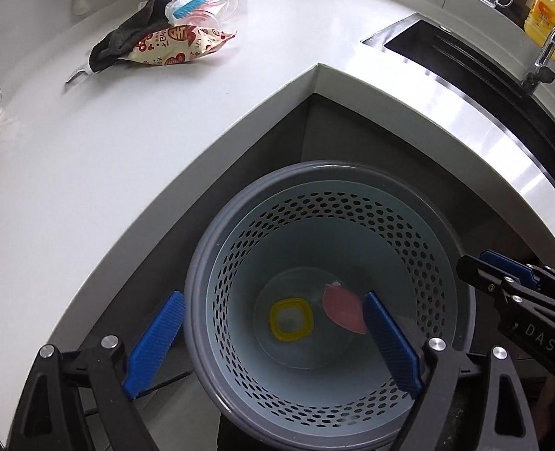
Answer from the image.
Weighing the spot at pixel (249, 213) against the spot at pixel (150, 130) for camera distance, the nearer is the spot at pixel (150, 130).
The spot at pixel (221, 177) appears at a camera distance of 18.8 cm.
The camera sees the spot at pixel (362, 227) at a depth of 30.0 cm.
